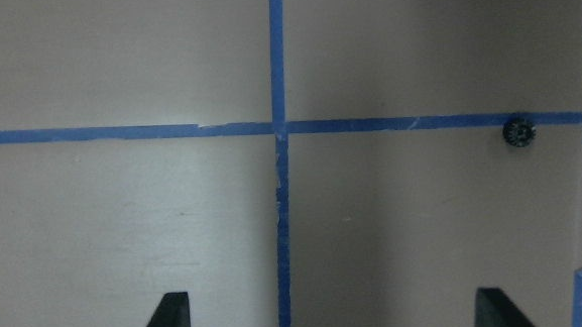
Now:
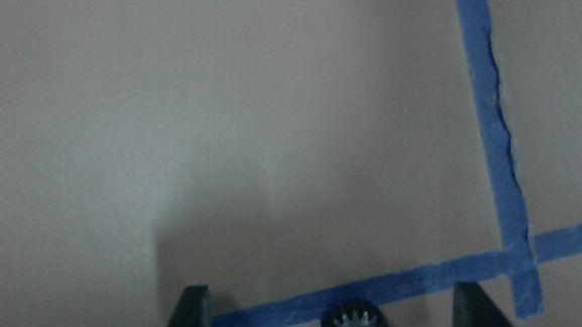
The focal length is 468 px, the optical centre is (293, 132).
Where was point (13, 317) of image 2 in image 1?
[381, 96]
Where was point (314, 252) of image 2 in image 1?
[508, 96]
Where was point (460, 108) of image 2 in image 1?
[580, 48]
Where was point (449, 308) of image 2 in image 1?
[556, 132]
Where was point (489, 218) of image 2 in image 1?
[581, 97]
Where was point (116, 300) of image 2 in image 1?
[424, 98]
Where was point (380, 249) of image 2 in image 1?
[535, 101]
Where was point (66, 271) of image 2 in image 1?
[407, 82]
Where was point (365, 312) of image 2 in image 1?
[524, 124]
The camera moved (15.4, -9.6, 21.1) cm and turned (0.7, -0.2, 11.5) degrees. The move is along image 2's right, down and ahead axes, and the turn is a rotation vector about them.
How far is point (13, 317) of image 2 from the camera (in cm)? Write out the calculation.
Same point in image 1: (381, 96)
Lens distortion: small
Without the rotation = (381, 96) rotated by (-0.7, 0.2, -11.5) degrees = (374, 85)
Shift in x = 374 - 13 = 361 px
Pixels from centre = 374 - 293 = 81 px
Depth = (focal length * move right - pixels from centre * move ahead) / shift = (468 * 15.4 - 81 * 21.1) / 361 = (7207.2 - 1709.1) / 361 = 5498.1 / 361 = 15.2 cm
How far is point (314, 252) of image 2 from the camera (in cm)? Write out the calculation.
Same point in image 1: (508, 96)
Lens distortion: small
Without the rotation = (508, 96) rotated by (-0.7, 0.2, -11.5) degrees = (499, 59)
Shift in y = 59 - 252 = -193 px
Pixels from centre = 59 - 132 = -73 px
Depth = (focal length * move down - pixels from centre * move ahead) / shift = (468 * (-9.6) - (-73) * 21.1) / (-193) = (-4492.8 - (-1540.3)) / (-193) = -2952.5 / (-193) = 15.3 cm
